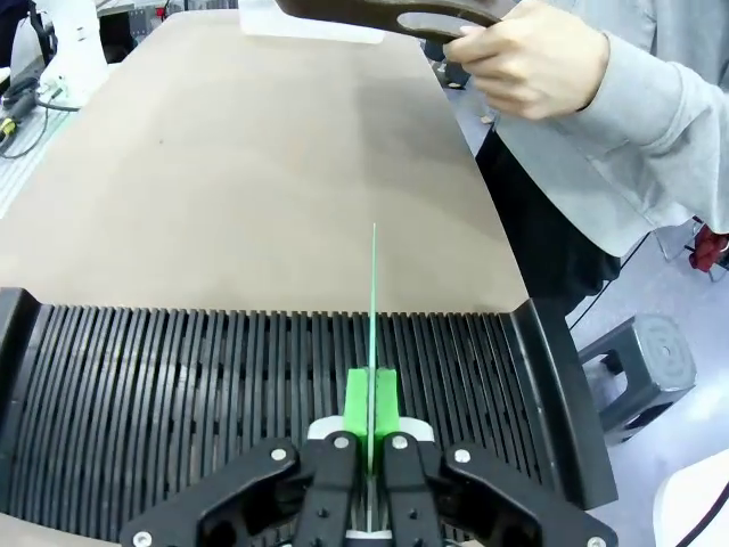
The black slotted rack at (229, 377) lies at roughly 27 cm from the camera.
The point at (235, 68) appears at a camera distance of 60 cm.
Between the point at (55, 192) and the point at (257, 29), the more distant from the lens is the point at (257, 29).
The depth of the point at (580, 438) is 26 cm.
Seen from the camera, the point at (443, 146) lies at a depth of 52 cm.
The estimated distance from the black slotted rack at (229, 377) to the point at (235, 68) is 55 cm.
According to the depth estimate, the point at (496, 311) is 36 cm from the camera.
